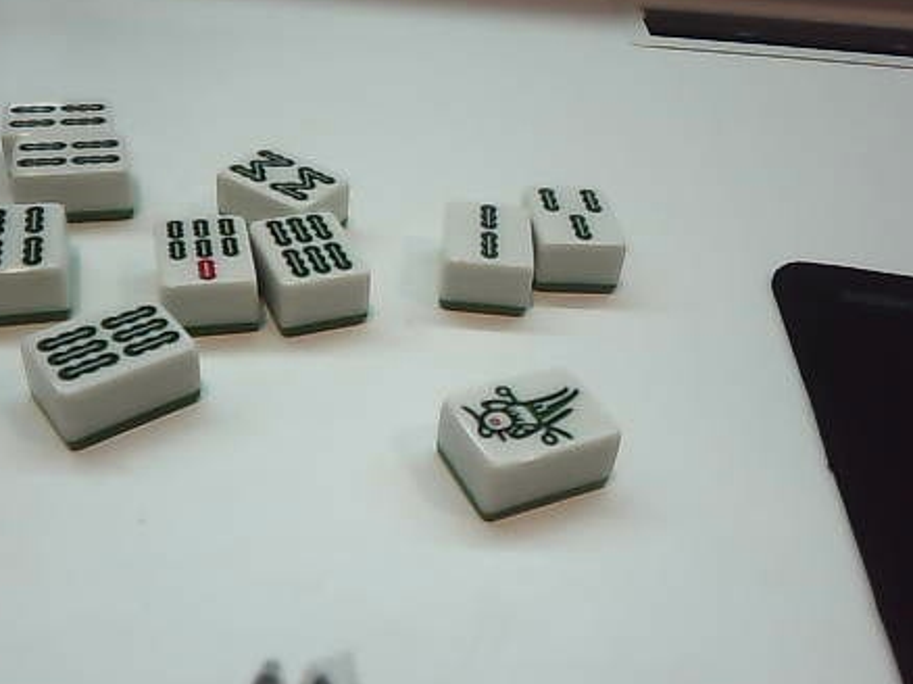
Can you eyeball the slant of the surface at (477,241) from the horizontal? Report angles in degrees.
1°
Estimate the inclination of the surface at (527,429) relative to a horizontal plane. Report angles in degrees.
1°
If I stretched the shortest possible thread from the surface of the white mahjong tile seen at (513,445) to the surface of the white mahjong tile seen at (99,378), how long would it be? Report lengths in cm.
7.6 centimetres
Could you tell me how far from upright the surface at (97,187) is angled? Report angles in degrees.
5°
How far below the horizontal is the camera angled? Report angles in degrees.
38°
